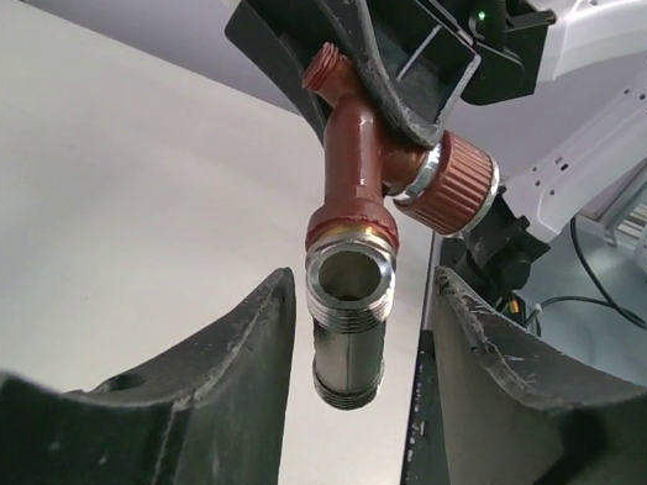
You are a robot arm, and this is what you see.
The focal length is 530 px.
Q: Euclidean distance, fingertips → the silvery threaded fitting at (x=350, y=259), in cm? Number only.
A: 1.6
